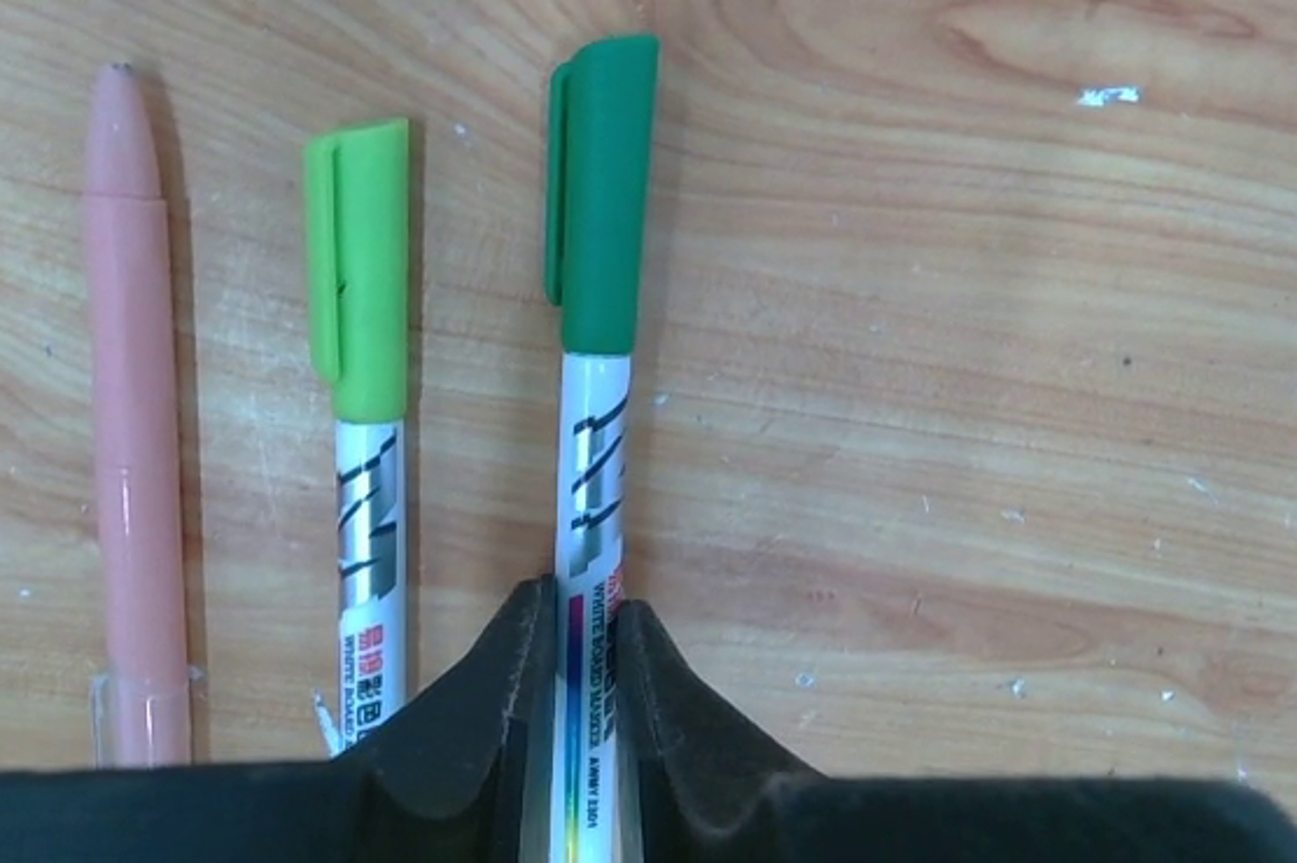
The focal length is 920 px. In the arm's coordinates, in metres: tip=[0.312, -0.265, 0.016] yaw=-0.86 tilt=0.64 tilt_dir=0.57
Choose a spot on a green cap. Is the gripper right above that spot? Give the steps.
Green cap: pixel (605, 85)
Going straight down, the gripper lands at: (586, 613)
Error right in the picture: about 0.000 m
Error up in the picture: about 0.078 m
Picture right, in the arm's axes = (cos(yaw), sin(yaw)) = (cos(-0.86), sin(-0.86)) = (0.652, -0.758)
Picture up, in the arm's axes = (-sin(yaw), cos(yaw)) = (0.758, 0.652)
Move = error right * picture right + error up * picture up = 0.000 * (0.652, -0.758) + 0.078 * (0.758, 0.652) = (0.059, 0.051) m
Goal = tip + move = (0.312, -0.265) + (0.059, 0.051) = (0.371, -0.214) m
Length of the move = sqrt(0.059^2 + 0.051^2) = 0.078 m
Lined up (within 0.02 m)? 0.078 >= 0.02, so no
